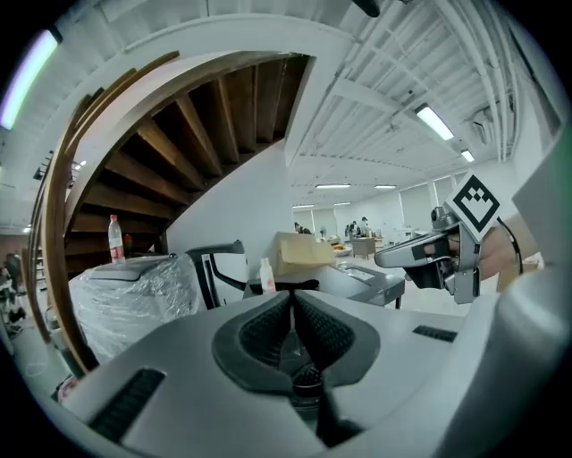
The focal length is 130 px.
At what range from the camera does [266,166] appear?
1789mm

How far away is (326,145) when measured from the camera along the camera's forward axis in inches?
87.02

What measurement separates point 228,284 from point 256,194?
115.2 cm

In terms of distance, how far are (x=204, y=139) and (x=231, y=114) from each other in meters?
0.344

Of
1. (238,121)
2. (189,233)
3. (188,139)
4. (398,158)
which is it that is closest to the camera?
(188,139)

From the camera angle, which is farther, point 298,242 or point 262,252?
point 262,252

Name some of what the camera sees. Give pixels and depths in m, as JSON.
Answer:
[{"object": "machine", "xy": [357, 283], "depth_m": 0.590}]

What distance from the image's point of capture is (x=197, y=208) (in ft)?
5.043

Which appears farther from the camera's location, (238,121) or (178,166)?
(238,121)

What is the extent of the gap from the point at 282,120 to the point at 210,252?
177.2cm

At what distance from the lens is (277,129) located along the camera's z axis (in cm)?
164.4

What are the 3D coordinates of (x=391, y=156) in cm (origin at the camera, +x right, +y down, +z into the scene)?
(254.0, -167.7, 254.2)

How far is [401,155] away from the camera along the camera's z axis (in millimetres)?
2412

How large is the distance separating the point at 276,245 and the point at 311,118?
5.348ft

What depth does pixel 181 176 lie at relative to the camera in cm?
104.4

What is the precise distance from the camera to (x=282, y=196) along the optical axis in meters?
1.871

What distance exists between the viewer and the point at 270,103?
1.038m

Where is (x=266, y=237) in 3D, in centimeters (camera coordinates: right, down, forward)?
(-26.1, 14.6, 179.3)
